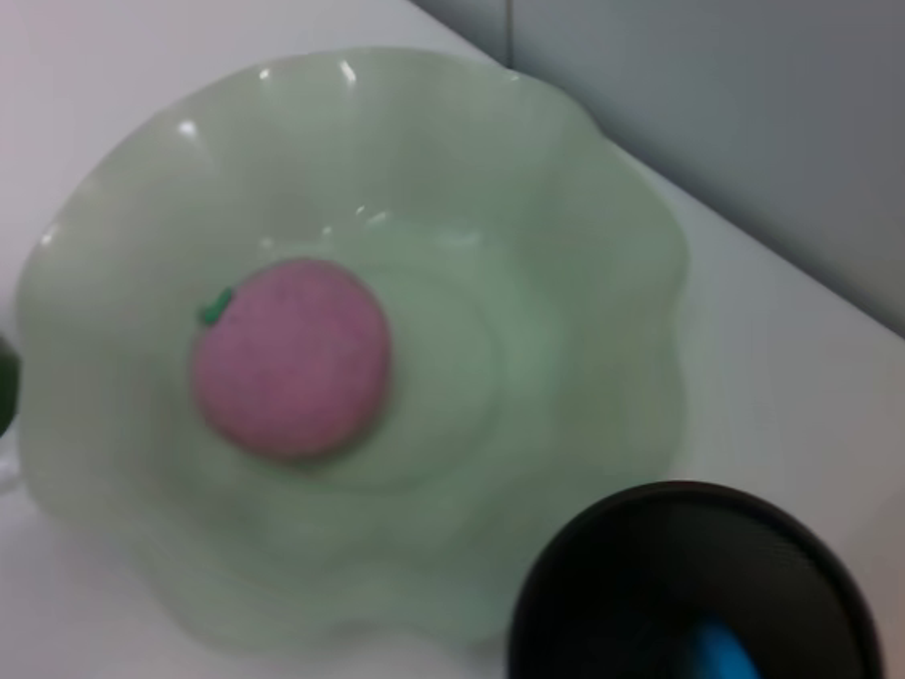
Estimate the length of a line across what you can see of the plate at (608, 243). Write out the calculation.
Physical size ≈ 20.5 cm
Edge pixels: (22, 352), (676, 341)
Size in pixels = √((676 - 22)² + (352 - 341)²) = 654 px
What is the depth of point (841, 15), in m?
0.30
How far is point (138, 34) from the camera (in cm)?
43.8
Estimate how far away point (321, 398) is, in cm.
30.5
